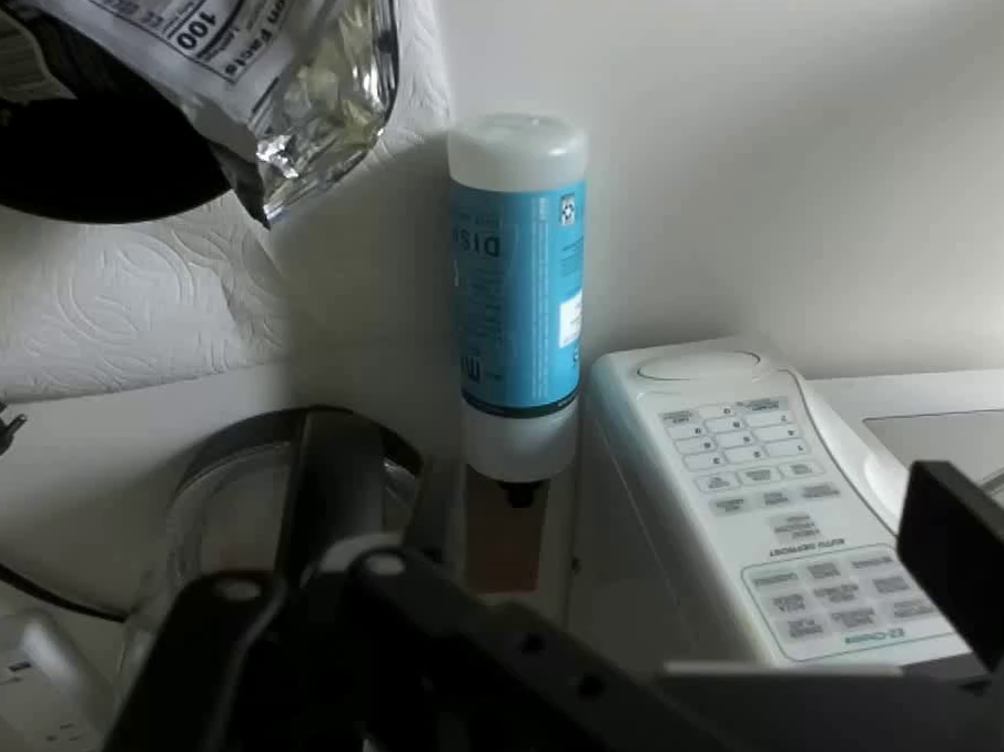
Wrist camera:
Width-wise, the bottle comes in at six centimetres.
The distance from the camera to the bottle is thirty-four centimetres.
